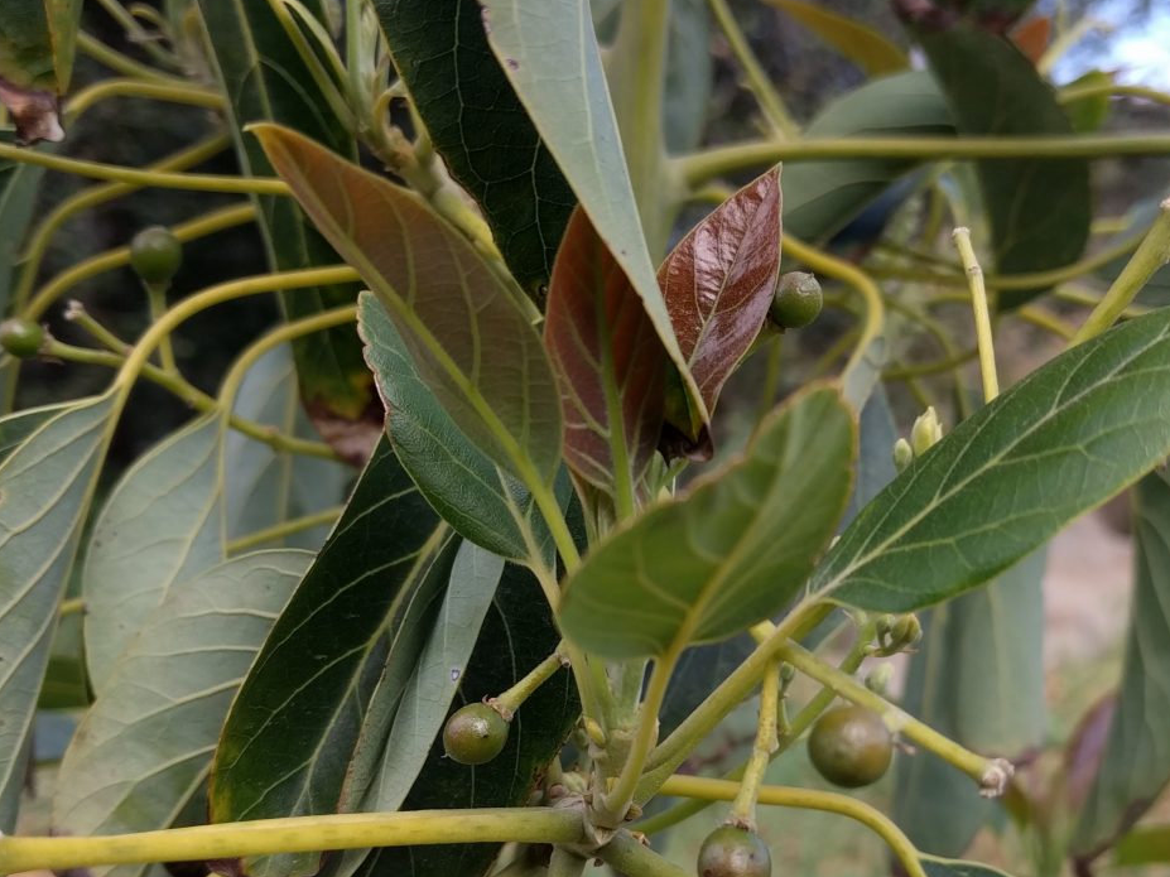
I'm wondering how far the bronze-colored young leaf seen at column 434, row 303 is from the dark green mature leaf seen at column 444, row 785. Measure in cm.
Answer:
about 10.5 centimeters
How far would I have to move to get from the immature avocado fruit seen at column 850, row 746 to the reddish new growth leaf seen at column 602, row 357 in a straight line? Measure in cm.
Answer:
about 7.9 centimeters
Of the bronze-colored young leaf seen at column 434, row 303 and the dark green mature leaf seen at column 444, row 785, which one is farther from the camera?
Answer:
the dark green mature leaf
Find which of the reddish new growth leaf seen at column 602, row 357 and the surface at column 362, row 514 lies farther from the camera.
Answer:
the surface at column 362, row 514
